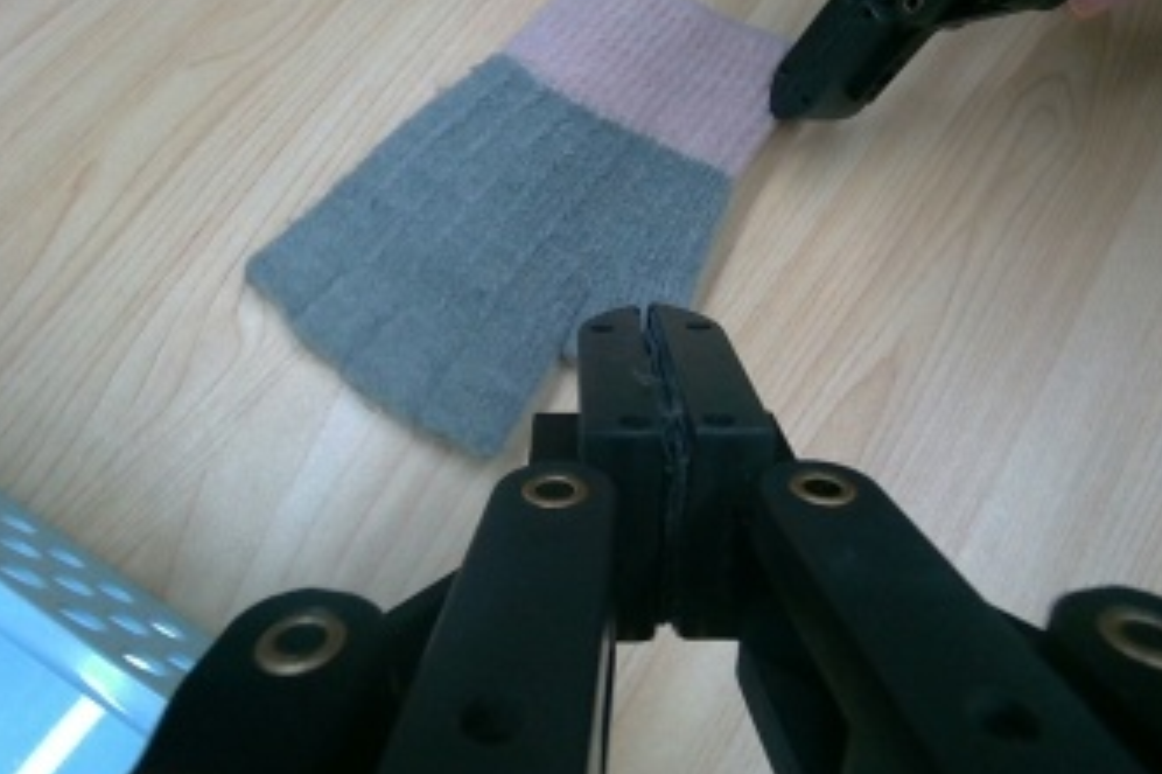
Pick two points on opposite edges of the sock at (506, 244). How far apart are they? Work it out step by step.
Physical size ≈ 16.4 cm
Edges: (346, 384), (756, 29)
Size in pixels = sqrt((756 - 346)^2 + (384 - 29)^2) = 542 px
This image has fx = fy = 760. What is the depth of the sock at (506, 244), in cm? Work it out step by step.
Distance from the camera = focal length * physical size / size in pixels = 760 * 16.4 / 542 = 23.0 cm
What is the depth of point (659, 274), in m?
0.202
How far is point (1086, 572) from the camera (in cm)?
19.4
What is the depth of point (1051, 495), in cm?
20.1
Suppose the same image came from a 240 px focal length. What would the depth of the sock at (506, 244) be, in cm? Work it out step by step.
Distance from the camera = focal length * physical size / size in pixels = 240 * 16.4 / 542 = 7.3 cm
